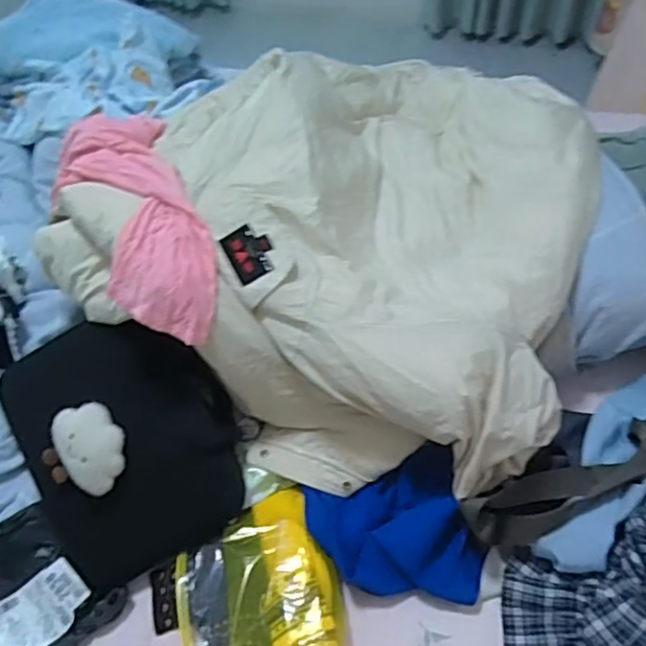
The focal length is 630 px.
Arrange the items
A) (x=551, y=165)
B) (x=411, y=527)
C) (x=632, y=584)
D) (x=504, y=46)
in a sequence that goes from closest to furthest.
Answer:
(x=632, y=584) < (x=411, y=527) < (x=551, y=165) < (x=504, y=46)

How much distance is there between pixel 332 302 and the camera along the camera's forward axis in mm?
729

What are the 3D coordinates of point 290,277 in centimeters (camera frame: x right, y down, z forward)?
(-3.8, -5.3, 73.6)

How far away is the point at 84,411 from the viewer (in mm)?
754

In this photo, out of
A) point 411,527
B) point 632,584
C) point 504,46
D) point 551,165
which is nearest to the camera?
point 632,584

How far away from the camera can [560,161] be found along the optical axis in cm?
85.8

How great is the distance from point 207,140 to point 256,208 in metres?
0.128

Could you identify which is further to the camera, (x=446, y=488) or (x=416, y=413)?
(x=446, y=488)

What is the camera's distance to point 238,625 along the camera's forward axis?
71.6 centimetres

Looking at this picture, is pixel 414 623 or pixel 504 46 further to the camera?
pixel 504 46

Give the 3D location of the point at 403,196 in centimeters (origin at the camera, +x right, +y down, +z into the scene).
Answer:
(11.4, -18.0, 89.2)

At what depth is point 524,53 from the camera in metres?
2.525

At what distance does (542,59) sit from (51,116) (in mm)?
2007

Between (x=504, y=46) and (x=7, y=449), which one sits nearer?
(x=7, y=449)

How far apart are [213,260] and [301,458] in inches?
11.13

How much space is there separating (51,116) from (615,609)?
45.84 inches

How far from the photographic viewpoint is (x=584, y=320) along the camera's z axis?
0.849 metres

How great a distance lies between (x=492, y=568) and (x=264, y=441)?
0.330 meters

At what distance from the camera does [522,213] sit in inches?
33.37

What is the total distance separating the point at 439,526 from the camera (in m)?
0.773

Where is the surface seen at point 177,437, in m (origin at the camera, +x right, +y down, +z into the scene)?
(-0.179, 0.141, 0.774)

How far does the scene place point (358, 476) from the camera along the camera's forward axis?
80.0cm

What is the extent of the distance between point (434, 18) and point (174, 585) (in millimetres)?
2471
